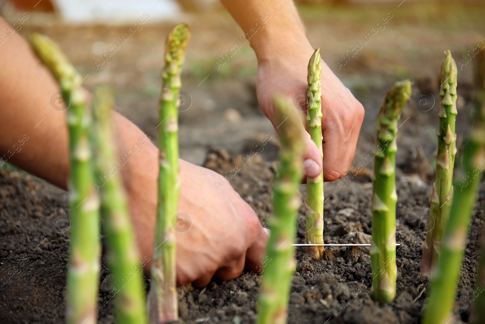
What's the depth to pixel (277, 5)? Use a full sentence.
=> The camera sees pixel (277, 5) at a depth of 69.7cm.
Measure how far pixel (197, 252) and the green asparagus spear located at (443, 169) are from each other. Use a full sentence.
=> The distance from pixel (197, 252) to the green asparagus spear located at (443, 169) is 21.9cm.
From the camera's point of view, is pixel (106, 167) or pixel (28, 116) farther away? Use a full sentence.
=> Of pixel (28, 116) and pixel (106, 167), the camera is farther from pixel (28, 116).
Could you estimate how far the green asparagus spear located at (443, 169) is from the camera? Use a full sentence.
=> The green asparagus spear located at (443, 169) appears at a camera distance of 53.3cm.
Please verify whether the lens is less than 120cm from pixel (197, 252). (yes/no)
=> Yes.
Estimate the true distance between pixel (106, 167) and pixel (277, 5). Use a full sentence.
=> The distance of pixel (106, 167) from pixel (277, 5) is about 36.7cm.
